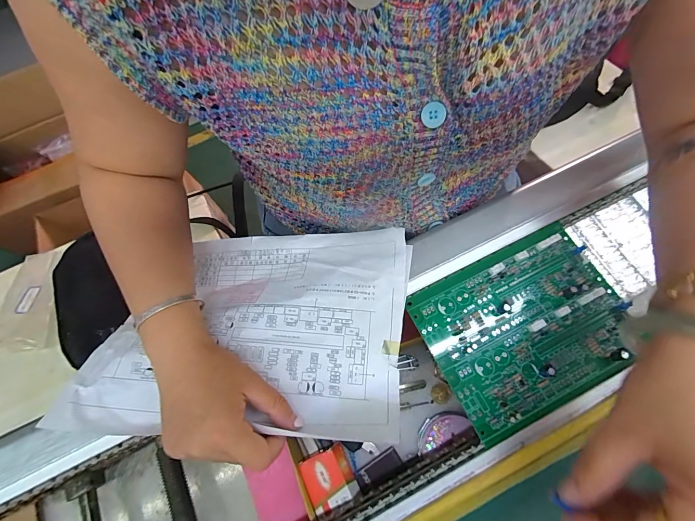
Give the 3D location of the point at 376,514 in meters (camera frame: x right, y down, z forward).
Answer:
(0.022, 0.196, 0.249)

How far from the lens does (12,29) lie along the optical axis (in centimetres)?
161.4

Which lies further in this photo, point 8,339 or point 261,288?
point 8,339

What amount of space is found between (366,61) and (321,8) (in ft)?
0.125

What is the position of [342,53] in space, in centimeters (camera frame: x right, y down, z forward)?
(-0.3, -12.6, 19.7)

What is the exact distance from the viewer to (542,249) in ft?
1.039

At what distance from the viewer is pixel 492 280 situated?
30.9 centimetres

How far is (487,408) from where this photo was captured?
271 millimetres

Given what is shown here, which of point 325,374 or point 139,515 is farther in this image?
point 139,515

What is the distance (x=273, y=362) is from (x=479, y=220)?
239 mm

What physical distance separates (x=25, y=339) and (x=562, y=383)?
0.719m

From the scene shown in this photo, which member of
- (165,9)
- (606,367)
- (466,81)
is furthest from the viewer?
(606,367)

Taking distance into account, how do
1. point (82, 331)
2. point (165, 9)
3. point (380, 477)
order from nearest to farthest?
point (165, 9) → point (380, 477) → point (82, 331)

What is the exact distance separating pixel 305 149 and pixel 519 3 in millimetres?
153

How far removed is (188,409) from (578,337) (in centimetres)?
32.7

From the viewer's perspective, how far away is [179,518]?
31.1 cm

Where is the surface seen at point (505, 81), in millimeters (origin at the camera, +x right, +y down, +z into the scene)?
(103, -116, 210)

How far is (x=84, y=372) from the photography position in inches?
11.59

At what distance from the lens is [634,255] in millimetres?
410

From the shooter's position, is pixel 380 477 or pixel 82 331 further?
pixel 82 331

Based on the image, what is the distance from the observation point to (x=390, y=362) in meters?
0.285

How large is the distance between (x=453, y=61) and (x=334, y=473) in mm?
352

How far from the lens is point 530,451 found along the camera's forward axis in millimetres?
251
